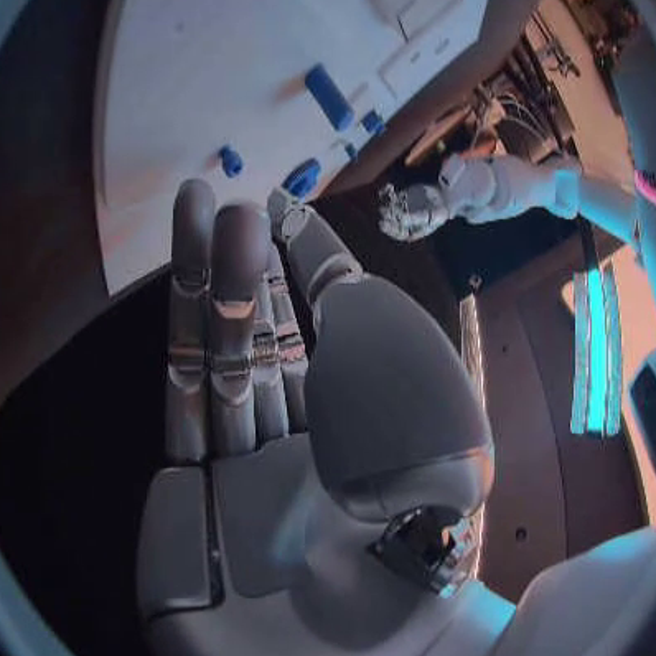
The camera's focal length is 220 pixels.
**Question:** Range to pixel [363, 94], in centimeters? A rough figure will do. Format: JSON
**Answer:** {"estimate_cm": 18}

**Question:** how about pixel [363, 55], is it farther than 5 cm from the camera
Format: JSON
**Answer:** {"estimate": true}

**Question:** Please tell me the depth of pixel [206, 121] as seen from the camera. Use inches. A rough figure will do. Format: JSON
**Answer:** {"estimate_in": 4}

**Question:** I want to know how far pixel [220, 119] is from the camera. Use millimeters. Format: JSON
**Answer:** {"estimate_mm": 100}

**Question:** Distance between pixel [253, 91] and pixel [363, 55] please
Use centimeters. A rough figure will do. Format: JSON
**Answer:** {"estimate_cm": 10}

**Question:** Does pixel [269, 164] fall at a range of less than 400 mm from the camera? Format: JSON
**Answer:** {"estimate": true}

